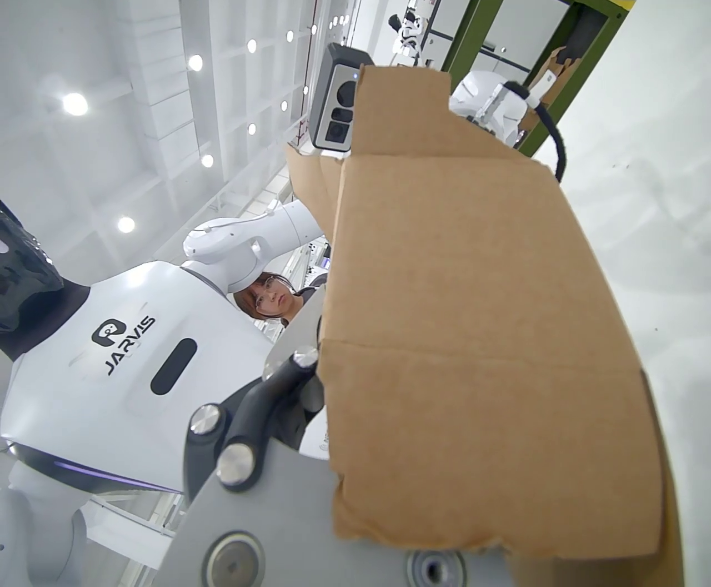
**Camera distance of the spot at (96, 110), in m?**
3.195 meters

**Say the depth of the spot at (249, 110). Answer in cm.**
532.3 centimeters

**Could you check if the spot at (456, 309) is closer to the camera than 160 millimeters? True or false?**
True

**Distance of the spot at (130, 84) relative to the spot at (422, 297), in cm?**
531.0 centimeters

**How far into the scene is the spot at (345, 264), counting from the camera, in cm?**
7.4 centimeters

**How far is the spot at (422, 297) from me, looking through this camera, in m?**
0.067 meters

